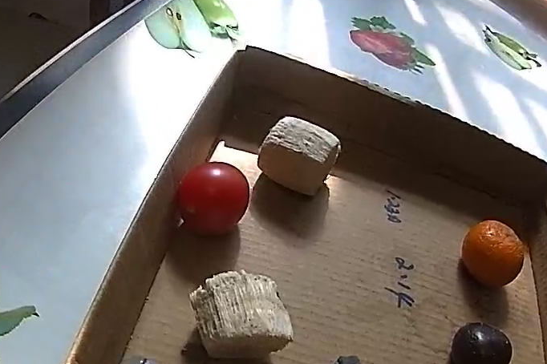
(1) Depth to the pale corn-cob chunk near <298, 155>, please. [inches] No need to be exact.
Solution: 9
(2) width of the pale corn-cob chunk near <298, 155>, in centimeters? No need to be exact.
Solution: 3
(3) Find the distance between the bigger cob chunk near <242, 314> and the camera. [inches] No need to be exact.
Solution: 6
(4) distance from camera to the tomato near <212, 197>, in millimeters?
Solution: 195
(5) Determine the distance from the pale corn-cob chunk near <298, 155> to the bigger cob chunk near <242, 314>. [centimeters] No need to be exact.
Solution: 9
